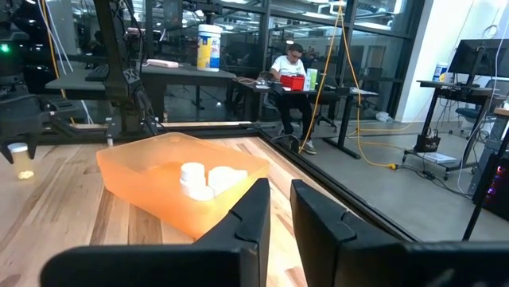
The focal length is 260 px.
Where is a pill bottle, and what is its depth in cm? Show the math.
Position in the image: (18, 148)
Opposite edges: (16, 143), (26, 178)
Span in pixels = sqrt((26 - 16)^2 + (178 - 143)^2) = 36 px
True span ≈ 6.6 cm
Distance = focal length * true span / span in pixels = 260 * 6.6 / 36 = 47.7 cm
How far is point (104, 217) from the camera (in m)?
0.387
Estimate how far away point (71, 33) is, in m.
2.905
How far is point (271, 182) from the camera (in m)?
0.553
